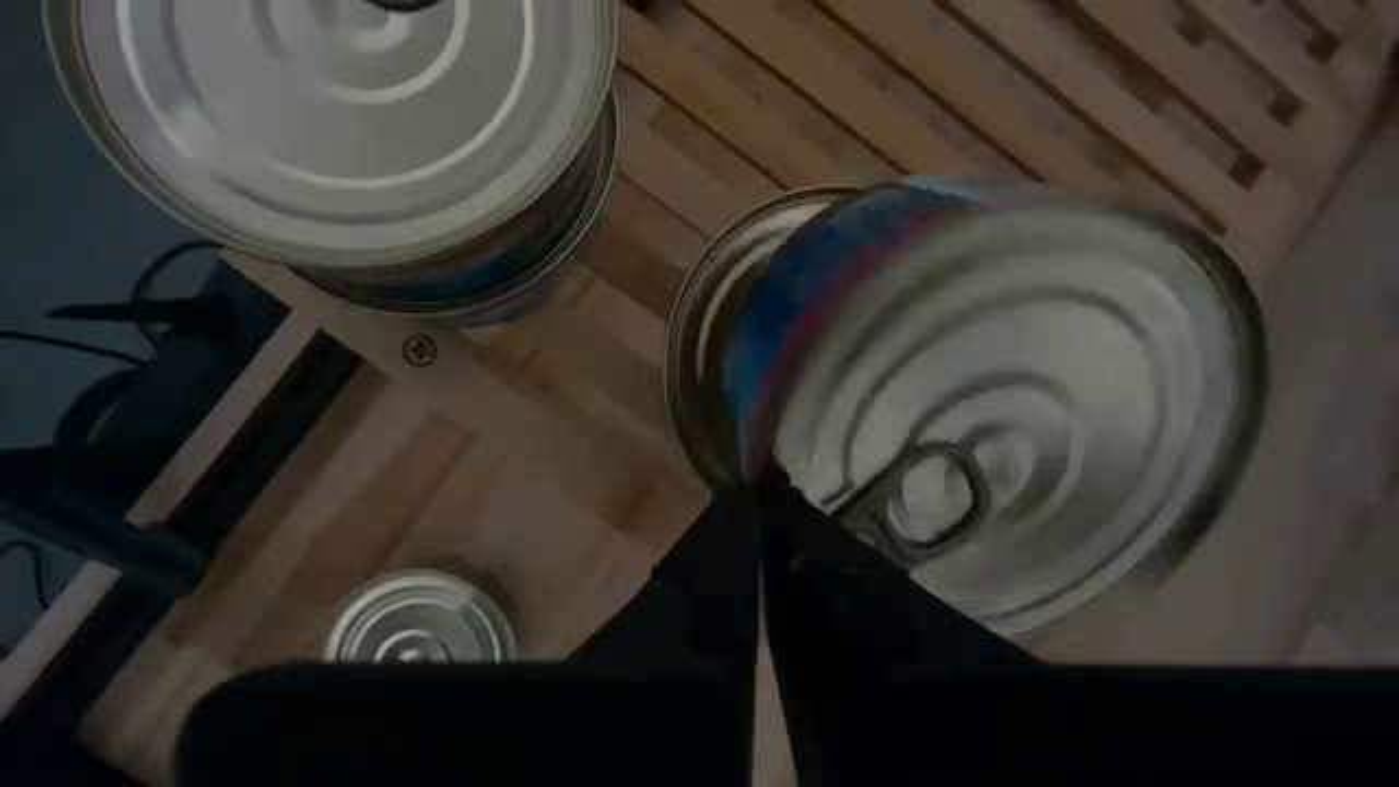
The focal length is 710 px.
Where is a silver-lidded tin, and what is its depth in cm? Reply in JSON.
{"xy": [420, 619], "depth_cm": 30.5}
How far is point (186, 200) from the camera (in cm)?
10.9
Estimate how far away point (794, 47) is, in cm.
21.2
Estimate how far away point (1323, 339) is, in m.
0.425
